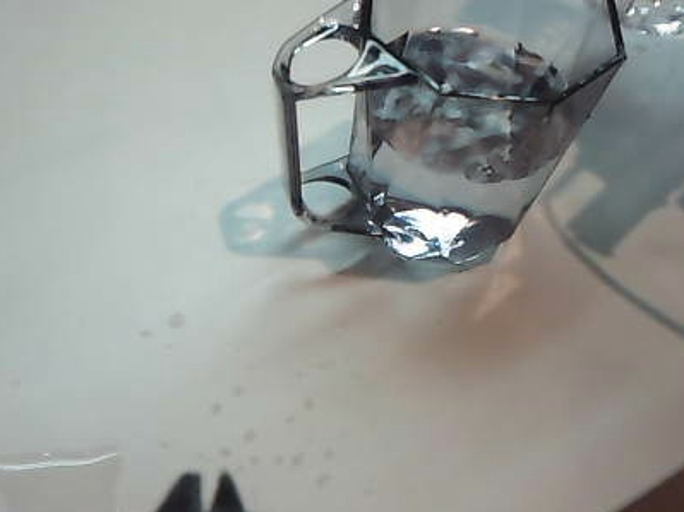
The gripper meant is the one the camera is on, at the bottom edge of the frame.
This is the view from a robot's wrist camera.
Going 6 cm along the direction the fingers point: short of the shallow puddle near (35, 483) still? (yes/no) Yes
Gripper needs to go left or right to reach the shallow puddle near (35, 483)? Left.
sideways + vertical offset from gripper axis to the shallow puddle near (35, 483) Left by 7.2 cm / down by 12.5 cm.
